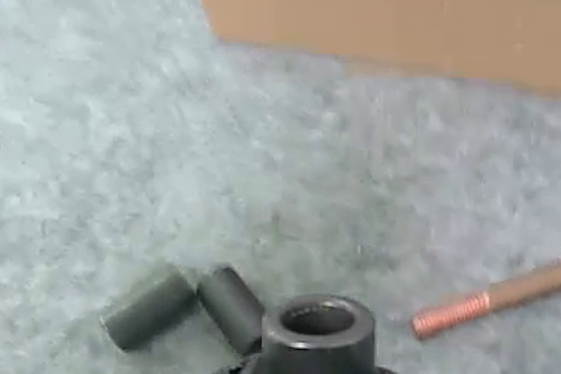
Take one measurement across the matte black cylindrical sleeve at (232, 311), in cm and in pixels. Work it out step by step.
Real size: about 1.8 cm
Edge pixels: (215, 324), (254, 296)
Size in the image = sqrt((254 - 215)^2 + (324 - 296)^2) = 48 px
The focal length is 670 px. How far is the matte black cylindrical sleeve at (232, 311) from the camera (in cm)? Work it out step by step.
Distance from the camera = focal length * real size / size in the image = 670 * 1.8 / 48 = 25.1 cm
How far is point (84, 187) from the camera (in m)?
0.301
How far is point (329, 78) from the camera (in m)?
0.323
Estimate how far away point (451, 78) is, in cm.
31.7
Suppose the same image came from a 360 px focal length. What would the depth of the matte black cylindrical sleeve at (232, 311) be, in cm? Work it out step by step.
Distance from the camera = focal length * real size / size in the image = 360 * 1.8 / 48 = 13.5 cm
